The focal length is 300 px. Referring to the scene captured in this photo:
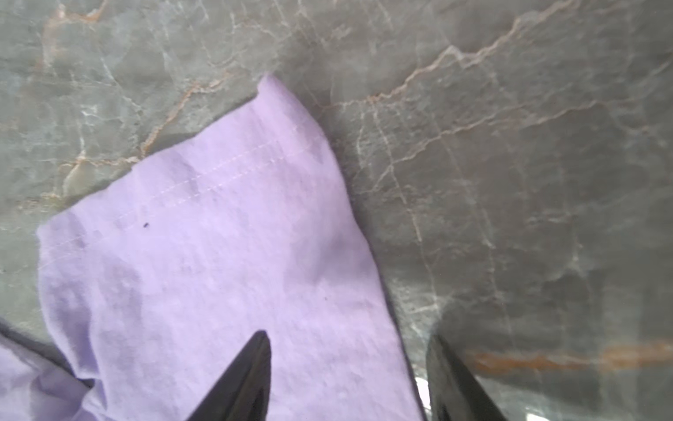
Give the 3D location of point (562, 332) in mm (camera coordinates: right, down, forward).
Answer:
(59, 30, 79)

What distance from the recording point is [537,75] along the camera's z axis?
6.9cm

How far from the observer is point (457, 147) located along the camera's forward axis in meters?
0.080

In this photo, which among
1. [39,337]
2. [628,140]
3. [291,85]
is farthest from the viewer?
[39,337]

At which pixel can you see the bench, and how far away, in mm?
(557, 154), 71 mm

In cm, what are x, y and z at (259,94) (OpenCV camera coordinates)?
(-2.7, -3.8, 10.1)

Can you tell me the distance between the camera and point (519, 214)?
0.077m

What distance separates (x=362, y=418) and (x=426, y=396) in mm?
27

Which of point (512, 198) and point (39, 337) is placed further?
point (39, 337)

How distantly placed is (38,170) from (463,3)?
9.06 inches

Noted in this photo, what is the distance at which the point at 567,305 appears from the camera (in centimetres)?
7.7

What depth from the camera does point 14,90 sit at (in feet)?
0.557

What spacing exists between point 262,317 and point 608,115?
0.124m

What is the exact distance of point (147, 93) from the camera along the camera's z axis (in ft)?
0.411

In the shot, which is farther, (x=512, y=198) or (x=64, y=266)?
(x=64, y=266)

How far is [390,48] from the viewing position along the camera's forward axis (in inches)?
3.21

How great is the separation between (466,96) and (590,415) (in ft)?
0.278

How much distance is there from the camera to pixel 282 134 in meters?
0.101
